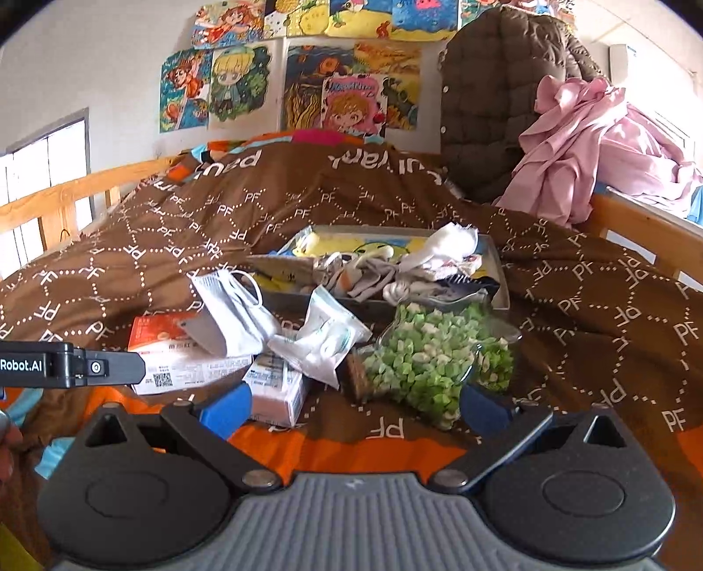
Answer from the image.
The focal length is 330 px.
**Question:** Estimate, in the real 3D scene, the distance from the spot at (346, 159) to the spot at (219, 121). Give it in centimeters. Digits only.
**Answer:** 73.4

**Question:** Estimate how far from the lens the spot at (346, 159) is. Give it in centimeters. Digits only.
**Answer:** 76.7

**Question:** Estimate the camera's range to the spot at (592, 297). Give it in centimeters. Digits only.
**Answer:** 31.2

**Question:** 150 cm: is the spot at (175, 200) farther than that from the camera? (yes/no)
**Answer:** no

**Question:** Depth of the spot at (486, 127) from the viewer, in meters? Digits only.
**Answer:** 0.762

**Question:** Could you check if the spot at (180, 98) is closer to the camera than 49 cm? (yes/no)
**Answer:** no

